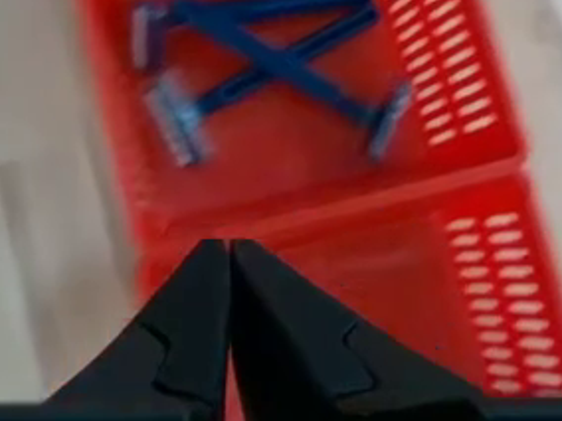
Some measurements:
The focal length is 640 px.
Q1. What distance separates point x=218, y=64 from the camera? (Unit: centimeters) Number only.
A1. 28.6

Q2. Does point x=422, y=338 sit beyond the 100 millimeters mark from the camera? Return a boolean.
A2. True

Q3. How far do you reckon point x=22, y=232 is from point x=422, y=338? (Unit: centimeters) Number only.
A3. 18.3

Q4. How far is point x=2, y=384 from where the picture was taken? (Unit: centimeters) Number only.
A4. 26.9

